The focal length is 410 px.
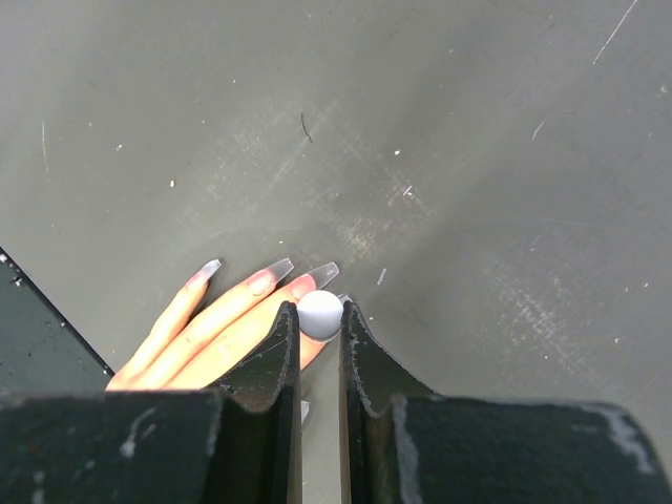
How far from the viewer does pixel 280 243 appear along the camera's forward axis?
192 millimetres

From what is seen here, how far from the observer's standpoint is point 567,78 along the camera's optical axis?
0.152 metres

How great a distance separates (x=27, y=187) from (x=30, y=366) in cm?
10.6

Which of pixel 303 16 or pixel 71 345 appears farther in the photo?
pixel 71 345

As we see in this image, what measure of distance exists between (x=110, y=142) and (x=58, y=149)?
0.035 meters

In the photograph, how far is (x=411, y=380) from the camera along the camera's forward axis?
0.270ft

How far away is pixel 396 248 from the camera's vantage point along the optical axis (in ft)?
0.584

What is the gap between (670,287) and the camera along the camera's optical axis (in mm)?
152

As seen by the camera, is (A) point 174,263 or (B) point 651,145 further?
(A) point 174,263

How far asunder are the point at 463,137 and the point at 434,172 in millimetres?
18

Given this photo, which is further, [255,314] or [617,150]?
[255,314]

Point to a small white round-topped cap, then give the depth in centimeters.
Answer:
(320, 317), 12.9 centimeters

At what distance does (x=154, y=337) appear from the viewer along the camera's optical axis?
19.9 cm

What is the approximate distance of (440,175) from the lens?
16.9cm

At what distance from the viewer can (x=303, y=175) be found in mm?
185

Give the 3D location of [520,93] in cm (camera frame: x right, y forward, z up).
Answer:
(7.1, 15.7, 6.2)

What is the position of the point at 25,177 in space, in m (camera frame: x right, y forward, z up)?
(-0.174, 0.229, 0.044)

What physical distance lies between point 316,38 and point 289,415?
6.14 inches
